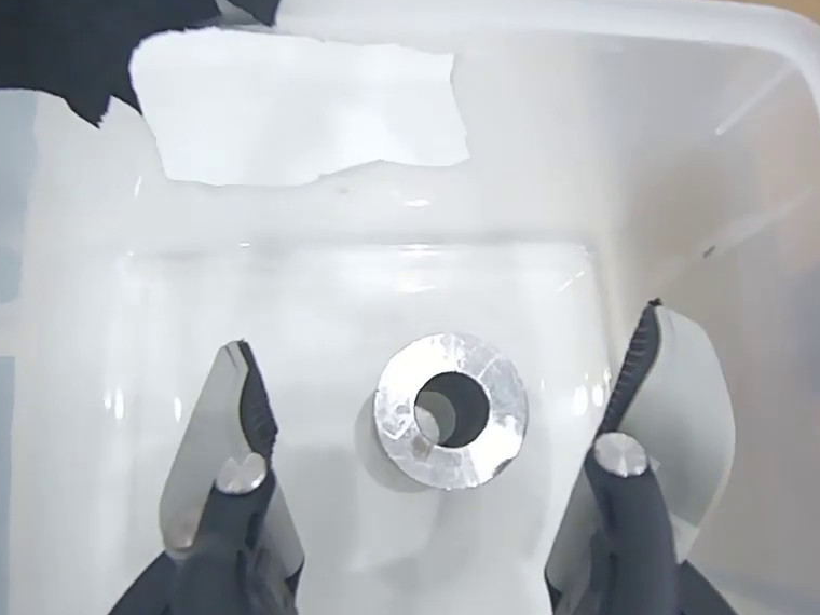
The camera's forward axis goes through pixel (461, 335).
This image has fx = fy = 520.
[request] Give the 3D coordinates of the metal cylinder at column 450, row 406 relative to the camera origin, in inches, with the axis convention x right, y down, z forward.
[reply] (0.0, 0.7, 5.3)
